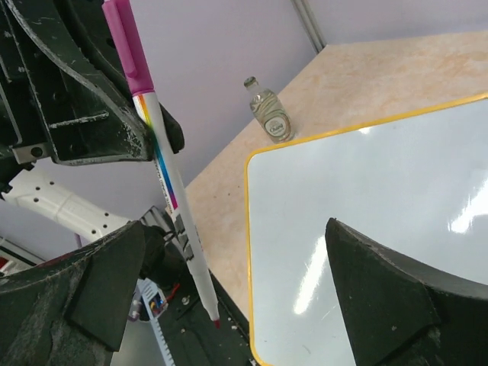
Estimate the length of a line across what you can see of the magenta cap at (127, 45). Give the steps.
Real size ≈ 1.1 cm
Edges: (116, 49), (140, 42)
Apparent size = sqrt((140 - 116)^2 + (49 - 42)^2) = 25 px
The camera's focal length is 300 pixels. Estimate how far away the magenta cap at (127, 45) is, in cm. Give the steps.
Distance = focal length * real size / apparent size = 300 * 1.1 / 25 = 13.2 cm
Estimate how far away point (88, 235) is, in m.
0.495
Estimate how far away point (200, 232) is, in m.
0.671
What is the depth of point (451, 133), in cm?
27.1
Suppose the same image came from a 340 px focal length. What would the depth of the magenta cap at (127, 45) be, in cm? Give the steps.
Distance = focal length * real size / apparent size = 340 * 1.1 / 25 = 15.0 cm
